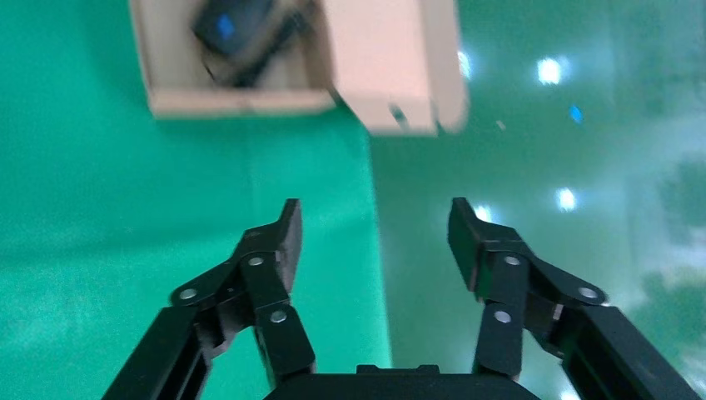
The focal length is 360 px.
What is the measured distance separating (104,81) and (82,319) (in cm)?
21.3

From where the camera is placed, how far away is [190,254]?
14.17 inches

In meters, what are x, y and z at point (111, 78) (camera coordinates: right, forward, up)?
(-0.223, 0.329, 0.115)

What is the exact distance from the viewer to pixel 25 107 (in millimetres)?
297

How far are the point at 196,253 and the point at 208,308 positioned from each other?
0.293 m

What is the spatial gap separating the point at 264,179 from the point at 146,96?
0.137 metres

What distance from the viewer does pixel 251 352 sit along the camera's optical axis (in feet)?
1.266

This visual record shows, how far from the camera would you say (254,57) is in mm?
381

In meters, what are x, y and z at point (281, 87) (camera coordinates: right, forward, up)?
(-0.082, 0.405, 0.131)

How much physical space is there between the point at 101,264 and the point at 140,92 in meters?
0.162

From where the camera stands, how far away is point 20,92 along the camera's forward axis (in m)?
0.296

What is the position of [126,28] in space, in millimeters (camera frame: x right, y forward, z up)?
(-213, 336, 164)

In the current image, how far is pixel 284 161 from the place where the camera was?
413mm

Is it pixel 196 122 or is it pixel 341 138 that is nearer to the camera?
pixel 196 122

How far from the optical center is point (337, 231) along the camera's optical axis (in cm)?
44.6

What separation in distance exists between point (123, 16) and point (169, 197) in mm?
173

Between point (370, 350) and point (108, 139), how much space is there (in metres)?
0.375

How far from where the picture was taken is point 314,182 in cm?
43.1

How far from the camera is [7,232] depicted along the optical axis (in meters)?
0.290

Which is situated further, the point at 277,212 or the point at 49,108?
the point at 277,212

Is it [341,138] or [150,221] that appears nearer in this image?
[150,221]
